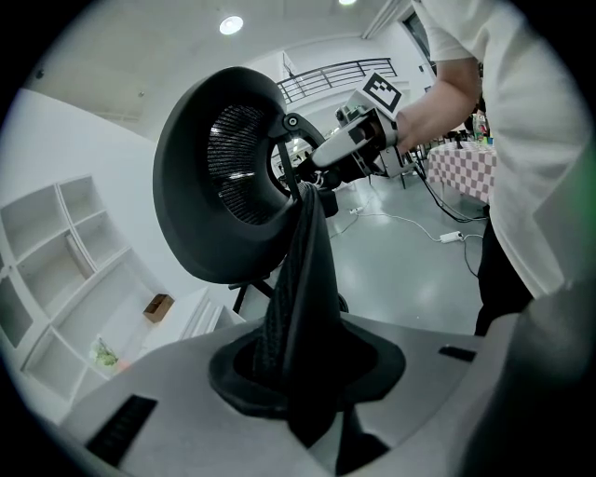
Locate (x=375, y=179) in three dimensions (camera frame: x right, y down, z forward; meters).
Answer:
(1.946, -1.521, 3.189)

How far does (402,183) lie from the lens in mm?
2136

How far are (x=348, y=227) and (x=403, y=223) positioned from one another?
0.780 m

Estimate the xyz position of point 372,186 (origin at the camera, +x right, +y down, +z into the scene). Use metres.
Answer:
(1.664, -1.180, 2.879)

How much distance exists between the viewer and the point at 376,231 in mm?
1667

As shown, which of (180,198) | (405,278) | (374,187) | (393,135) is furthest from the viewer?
(374,187)

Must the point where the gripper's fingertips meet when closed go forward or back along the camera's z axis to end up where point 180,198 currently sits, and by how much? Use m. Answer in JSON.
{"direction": "back", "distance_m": 0.028}

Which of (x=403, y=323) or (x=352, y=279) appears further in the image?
(x=352, y=279)

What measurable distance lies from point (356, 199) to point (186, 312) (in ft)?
9.902

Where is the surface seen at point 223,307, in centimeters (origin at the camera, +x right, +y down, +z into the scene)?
(-48.8, 44.3, 77.6)

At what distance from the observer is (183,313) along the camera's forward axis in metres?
0.600

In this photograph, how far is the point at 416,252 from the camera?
1111 mm

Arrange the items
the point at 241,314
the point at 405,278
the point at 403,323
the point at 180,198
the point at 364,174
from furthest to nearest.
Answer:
the point at 241,314 → the point at 405,278 → the point at 403,323 → the point at 364,174 → the point at 180,198

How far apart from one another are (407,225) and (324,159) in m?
1.764

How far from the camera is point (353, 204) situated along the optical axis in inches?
103.24

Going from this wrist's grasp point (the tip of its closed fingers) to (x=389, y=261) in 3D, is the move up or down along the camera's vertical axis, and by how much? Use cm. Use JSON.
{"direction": "down", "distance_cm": 16.9}

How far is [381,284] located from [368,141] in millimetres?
1226

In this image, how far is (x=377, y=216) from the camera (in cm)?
191.1

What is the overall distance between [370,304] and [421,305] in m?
0.394

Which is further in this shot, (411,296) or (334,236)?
(334,236)

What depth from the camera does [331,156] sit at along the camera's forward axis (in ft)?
0.610

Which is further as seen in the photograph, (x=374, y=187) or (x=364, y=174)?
(x=374, y=187)

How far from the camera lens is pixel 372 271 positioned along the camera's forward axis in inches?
49.11

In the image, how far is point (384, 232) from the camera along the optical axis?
1581 millimetres

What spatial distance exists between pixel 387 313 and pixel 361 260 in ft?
2.135

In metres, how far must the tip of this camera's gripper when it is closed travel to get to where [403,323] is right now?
1.094

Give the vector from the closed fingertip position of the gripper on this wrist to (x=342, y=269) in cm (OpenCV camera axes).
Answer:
(45.7, 28.9, 137.3)
